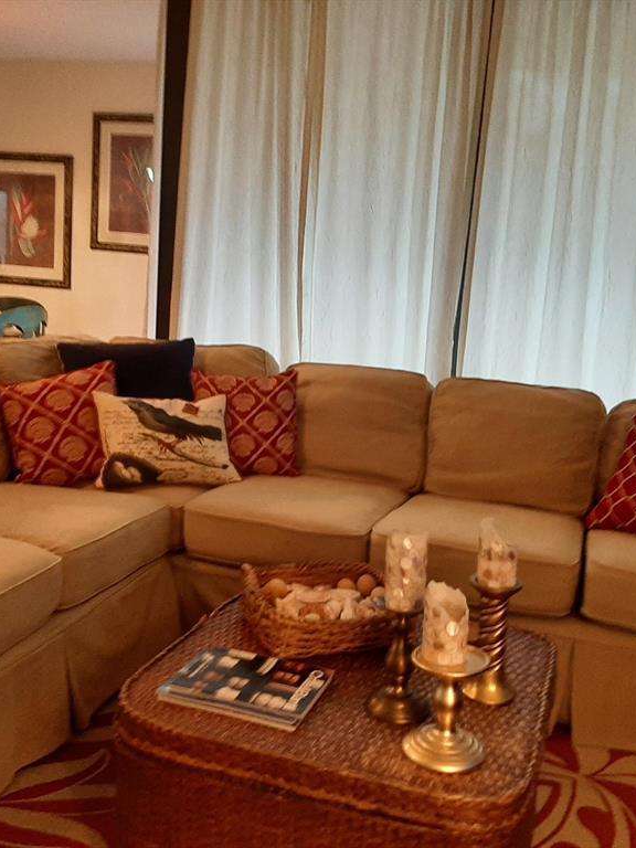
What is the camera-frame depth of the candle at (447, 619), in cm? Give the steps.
Edges: (446, 583), (438, 667)
True size parallel to the image plane ≈ 14.3 cm
Apparent size = √((446 - 438)² + (667 - 583)²) = 84 px
Focal length ≈ 850 px
Distance from the camera = focal length × true size / apparent size = 850 × 14.3 / 84 = 144.7 cm
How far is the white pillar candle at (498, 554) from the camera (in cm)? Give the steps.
Edges: (493, 518), (493, 590)
True size parallel to the image plane ≈ 13.8 cm
Apparent size = 590 - 518 = 72 px
Distance from the camera = focal length × true size / apparent size = 850 × 13.8 / 72 = 162.9 cm
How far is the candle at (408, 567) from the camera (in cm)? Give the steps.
Edges: (406, 532), (404, 613)
True size parallel to the image plane ≈ 14.7 cm
Apparent size = √((406 - 404)² + (613 - 532)²) = 81 px
Distance from the camera = focal length × true size / apparent size = 850 × 14.7 / 81 = 154.3 cm
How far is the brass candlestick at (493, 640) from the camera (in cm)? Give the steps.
Edges: (499, 587), (488, 706)
True size parallel to the image plane ≈ 23.3 cm
Apparent size = √((499 - 488)² + (706 - 587)²) = 120 px
Distance from the camera = focal length × true size / apparent size = 850 × 23.3 / 120 = 165.0 cm
